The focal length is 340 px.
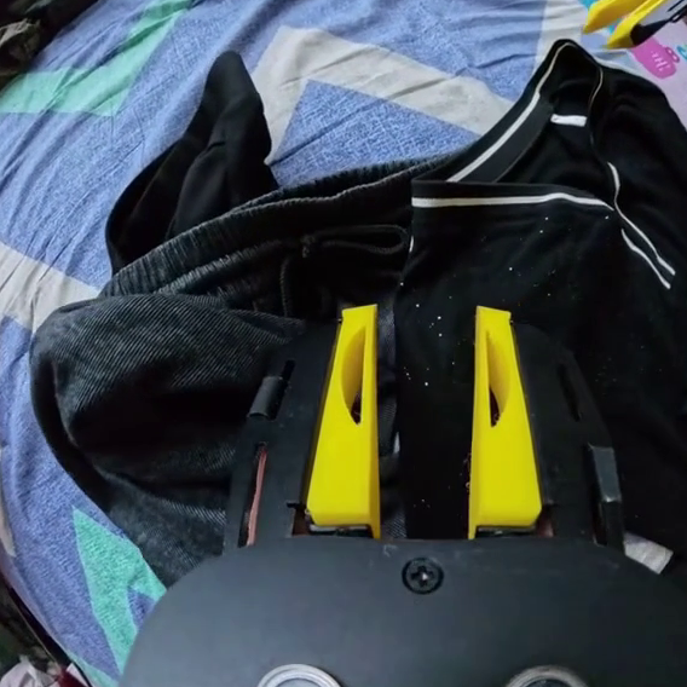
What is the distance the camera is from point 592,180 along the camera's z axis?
0.162 metres

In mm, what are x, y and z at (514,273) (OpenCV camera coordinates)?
(83, -34, 150)

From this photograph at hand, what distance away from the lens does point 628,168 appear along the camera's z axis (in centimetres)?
17.1

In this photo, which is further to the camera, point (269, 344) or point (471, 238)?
point (471, 238)

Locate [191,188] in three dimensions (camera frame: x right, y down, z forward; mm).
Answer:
(-75, -69, 145)

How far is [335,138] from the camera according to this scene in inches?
7.43

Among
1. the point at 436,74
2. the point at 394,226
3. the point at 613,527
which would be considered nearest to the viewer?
the point at 613,527

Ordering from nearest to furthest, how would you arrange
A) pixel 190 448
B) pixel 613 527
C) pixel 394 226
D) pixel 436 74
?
1. pixel 613 527
2. pixel 190 448
3. pixel 394 226
4. pixel 436 74

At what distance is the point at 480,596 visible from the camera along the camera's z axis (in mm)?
43

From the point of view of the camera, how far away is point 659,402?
0.168m

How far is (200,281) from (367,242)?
0.075m

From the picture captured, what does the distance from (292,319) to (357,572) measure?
109mm

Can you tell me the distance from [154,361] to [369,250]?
0.101m

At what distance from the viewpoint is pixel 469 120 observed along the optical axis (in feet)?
0.612

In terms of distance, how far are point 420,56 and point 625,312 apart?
240mm

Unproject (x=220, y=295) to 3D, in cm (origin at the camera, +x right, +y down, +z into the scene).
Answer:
(-5.1, -1.9, 13.9)

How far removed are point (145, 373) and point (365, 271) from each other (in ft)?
0.346

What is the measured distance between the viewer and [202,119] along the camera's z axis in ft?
0.537

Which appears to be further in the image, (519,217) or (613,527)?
(519,217)

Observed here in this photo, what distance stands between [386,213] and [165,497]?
149 mm

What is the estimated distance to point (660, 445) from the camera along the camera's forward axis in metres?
0.167

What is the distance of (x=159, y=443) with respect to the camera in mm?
106

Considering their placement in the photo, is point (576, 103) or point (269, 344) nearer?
point (269, 344)
